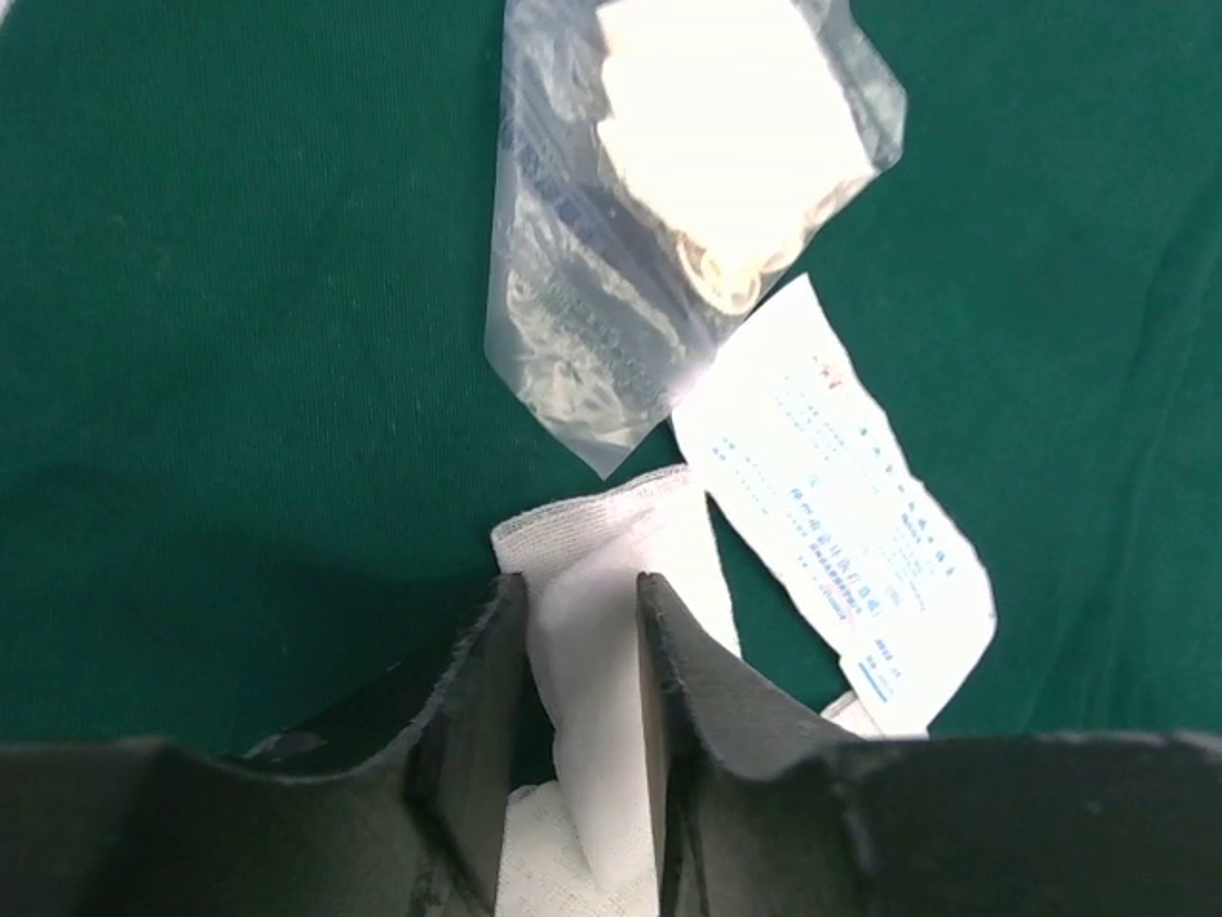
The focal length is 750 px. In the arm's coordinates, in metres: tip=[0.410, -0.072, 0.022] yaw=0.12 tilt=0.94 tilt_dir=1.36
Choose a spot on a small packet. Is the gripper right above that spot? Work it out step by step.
Small packet: at (684, 138)
Spot straight below the gripper: (581, 587)
Offset right in the picture ~ 0.022 m
Offset up in the picture ~ 0.095 m
Picture right, in the arm's axes = (cos(yaw), sin(yaw)) = (cos(0.12), sin(0.12)) = (0.993, 0.120)
Picture up, in the arm's axes = (-sin(yaw), cos(yaw)) = (-0.120, 0.993)
Move = offset right * picture right + offset up * picture up = 0.022 * (0.993, 0.120) + 0.095 * (-0.120, 0.993) = (0.010, 0.097) m
Target = tip + move = (0.410, -0.072) + (0.010, 0.097) = (0.420, 0.025) m
Length of the move = sqrt(0.010**2 + 0.097**2) = 0.098 m
Lined up (within 0.02 m)? 0.098 >= 0.02, so no
